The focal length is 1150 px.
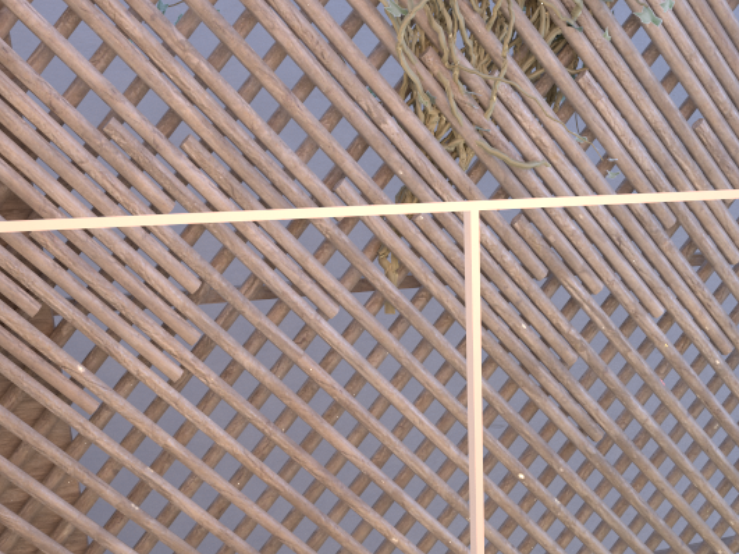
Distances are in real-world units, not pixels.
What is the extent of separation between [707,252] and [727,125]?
0.28 meters

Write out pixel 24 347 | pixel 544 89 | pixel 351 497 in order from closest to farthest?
pixel 24 347 → pixel 351 497 → pixel 544 89

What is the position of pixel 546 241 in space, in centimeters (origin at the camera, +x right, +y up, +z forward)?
(41, 7, 280)

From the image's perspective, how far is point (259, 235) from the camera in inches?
97.0

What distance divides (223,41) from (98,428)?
2.52 ft

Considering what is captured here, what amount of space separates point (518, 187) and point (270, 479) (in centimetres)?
84

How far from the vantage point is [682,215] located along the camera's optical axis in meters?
2.87

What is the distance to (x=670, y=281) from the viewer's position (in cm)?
287

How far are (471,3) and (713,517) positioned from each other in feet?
8.70

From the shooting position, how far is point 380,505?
266 cm

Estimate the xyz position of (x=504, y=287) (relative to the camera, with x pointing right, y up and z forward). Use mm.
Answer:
(303, -29, 2694)

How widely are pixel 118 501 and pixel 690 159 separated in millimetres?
1537

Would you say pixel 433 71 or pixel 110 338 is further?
pixel 433 71

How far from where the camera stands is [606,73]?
2.76m

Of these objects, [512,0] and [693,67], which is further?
[693,67]

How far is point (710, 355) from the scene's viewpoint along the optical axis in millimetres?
2933

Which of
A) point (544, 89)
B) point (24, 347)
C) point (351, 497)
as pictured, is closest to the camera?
point (24, 347)

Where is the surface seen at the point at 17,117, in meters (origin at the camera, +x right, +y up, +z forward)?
(-0.63, 0.26, 2.29)

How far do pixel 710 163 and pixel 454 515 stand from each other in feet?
3.33

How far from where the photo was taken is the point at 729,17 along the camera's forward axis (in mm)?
2877

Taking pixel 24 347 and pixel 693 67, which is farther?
pixel 693 67

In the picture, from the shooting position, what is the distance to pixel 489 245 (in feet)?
8.77

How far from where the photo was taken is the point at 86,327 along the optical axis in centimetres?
233
